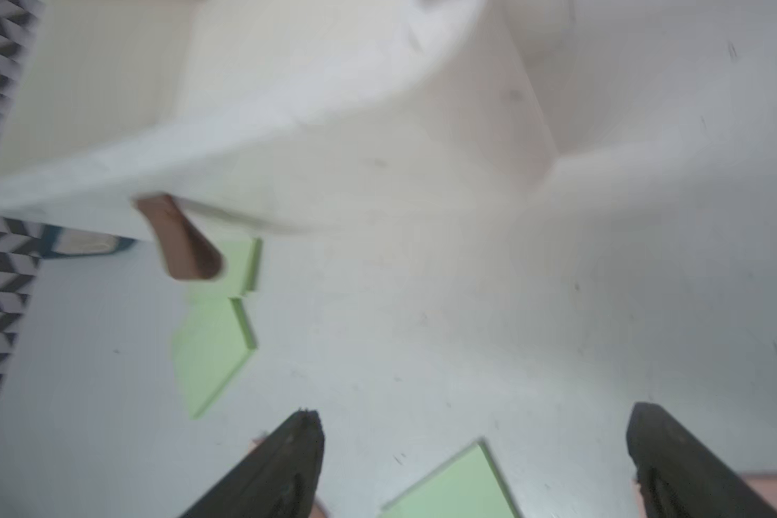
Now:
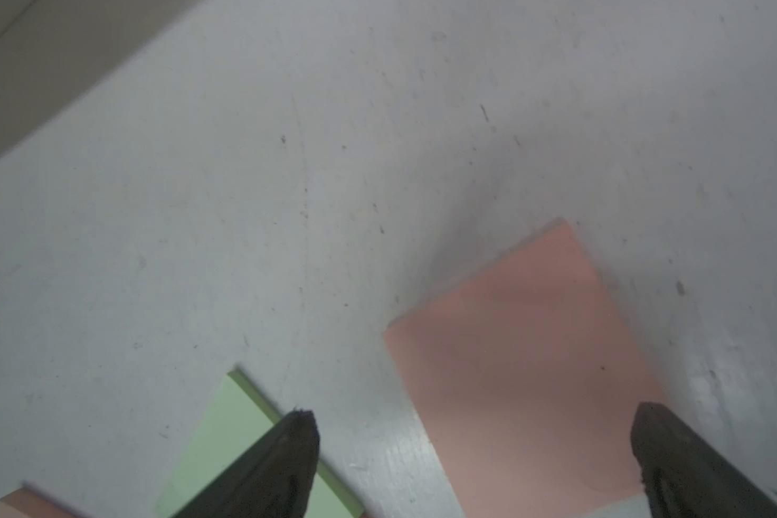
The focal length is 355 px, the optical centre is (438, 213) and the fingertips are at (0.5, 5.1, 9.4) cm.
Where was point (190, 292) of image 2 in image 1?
[456, 360]
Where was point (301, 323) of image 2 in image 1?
[553, 435]
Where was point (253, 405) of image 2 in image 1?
[493, 478]
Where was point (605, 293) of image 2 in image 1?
out of view
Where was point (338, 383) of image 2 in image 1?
[576, 501]
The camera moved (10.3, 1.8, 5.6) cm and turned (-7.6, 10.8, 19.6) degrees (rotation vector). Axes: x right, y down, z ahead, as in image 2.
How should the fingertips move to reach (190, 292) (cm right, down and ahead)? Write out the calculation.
Match in image 1: (456, 360)
Lens distortion: small
With the camera's turn undone = (456, 360) rotated by (7.6, -10.8, -19.6) degrees = (429, 305)
Shift in x = 429 − 190 = 239 px
Pixels from centre = 429 − 438 = -9 px
Depth = (focal length × move right − pixels from centre × move ahead) ÷ shift = (355 × 10.3 − (-9) × 5.6) ÷ 239 = (3656.5 − (-50.4)) ÷ 239 = 3706.9 ÷ 239 = 15.5 cm
Right of the camera ≈ -10.9 cm
Down from the camera ≈ 3.2 cm
From the fingertips = (right, down, depth) − fingertips = (-10.9, 3.2, 15.5) − (0.5, 5.1, 9.4) = (-11.4, -1.9, 6.1) cm
Between the fingers? no
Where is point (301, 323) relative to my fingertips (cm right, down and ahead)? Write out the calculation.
Match in image 1: (553, 435)
Lens distortion: small
With the camera's turn undone = (553, 435) rotated by (7.6, -10.8, -19.6) degrees = (531, 331)
Shift in x = 531 − 301 = 230 px
Pixels from centre = 531 − 438 = 93 px
Depth = (focal length × move right − pixels from centre × move ahead) ÷ shift = (355 × 10.3 − 93 × 5.6) ÷ 230 = (3656.5 − 520.8) ÷ 230 = 3135.7 ÷ 230 = 13.6 cm
Right of the camera ≈ -5.3 cm
Down from the camera ≈ 4.0 cm
From the fingertips = (right, down, depth) − fingertips = (-5.3, 4.0, 13.6) − (0.5, 5.1, 9.4) = (-5.8, -1.1, 4.2) cm
Between the fingers? no
